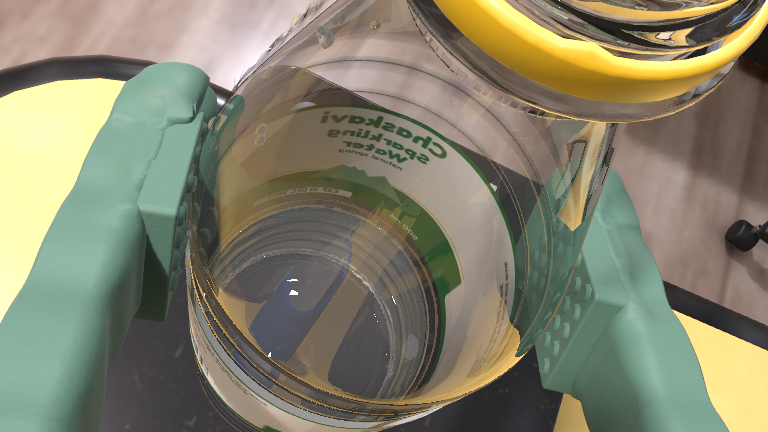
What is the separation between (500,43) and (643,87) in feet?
0.035

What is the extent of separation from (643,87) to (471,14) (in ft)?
0.044

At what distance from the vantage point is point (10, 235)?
26.5 cm

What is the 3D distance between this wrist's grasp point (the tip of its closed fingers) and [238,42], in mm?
1104

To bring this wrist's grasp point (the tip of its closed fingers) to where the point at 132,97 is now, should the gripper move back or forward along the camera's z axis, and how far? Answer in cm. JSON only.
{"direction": "back", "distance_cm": 2.2}

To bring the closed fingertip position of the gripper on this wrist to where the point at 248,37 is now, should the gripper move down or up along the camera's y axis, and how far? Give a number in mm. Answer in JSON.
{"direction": "up", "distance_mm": 297}

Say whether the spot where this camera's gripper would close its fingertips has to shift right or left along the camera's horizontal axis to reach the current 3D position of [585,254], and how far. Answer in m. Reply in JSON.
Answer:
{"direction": "right", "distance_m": 0.034}

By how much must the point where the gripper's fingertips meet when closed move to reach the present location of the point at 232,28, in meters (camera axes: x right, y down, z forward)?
(-0.256, -0.311, 1.045)

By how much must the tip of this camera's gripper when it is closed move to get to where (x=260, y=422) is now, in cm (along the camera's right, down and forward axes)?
(-2.5, 5.2, 1.6)

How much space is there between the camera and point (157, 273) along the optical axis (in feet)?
0.330

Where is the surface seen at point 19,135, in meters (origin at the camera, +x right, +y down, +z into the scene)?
(-0.146, -0.032, 0.279)

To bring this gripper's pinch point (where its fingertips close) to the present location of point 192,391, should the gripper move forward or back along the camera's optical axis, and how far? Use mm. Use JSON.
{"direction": "forward", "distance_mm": 108}

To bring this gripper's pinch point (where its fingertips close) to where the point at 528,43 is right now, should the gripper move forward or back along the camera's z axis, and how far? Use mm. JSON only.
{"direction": "back", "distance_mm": 88}

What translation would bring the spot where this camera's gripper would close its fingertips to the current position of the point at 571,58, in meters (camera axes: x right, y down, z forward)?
(0.014, -0.004, -0.089)

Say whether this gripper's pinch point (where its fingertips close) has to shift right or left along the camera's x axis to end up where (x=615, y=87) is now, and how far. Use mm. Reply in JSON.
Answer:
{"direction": "right", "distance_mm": 18}

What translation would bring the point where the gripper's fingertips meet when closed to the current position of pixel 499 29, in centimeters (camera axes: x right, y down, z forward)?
(0.9, -0.6, -8.8)

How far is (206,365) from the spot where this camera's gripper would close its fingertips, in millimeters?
54

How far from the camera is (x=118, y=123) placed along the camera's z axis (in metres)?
0.111

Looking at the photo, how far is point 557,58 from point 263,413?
10.8 centimetres

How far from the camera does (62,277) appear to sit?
0.271 feet
